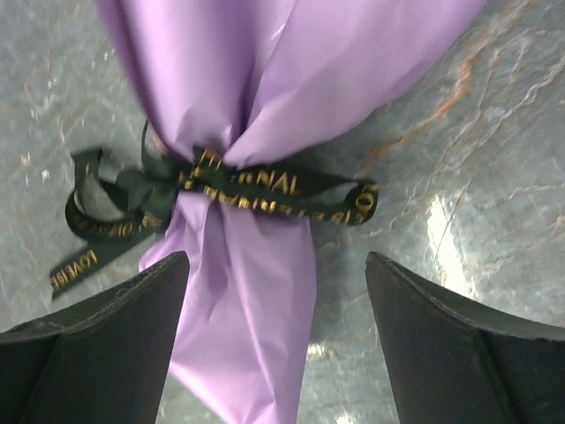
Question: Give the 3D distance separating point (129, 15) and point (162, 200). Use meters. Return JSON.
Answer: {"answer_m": 0.084}

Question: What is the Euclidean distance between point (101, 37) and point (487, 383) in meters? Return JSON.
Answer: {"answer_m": 0.304}

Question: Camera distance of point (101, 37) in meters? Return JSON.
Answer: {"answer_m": 0.254}

